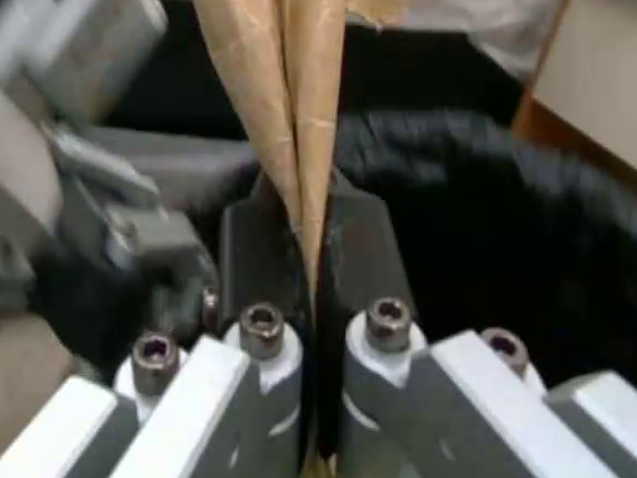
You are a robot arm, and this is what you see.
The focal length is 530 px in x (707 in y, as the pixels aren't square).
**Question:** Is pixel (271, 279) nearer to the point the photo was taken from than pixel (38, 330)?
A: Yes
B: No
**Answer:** A

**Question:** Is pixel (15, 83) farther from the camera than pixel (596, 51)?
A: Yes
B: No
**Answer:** B

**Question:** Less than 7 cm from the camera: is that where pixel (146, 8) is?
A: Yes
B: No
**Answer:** B

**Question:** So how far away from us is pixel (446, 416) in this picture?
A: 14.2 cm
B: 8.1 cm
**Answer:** B

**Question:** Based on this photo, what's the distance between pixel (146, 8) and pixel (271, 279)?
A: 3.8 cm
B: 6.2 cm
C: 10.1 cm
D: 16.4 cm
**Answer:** C

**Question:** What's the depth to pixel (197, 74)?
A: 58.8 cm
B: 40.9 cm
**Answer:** A

